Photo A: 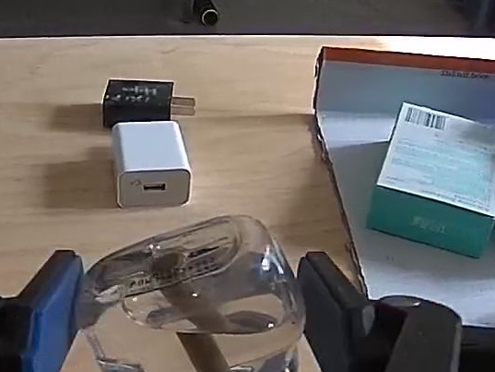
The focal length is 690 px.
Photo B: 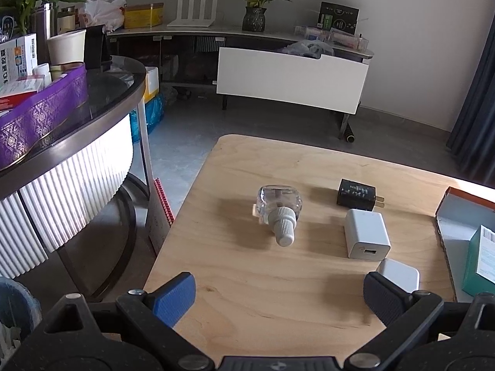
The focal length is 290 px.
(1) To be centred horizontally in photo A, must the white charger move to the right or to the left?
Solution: right
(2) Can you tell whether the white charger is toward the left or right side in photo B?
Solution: right
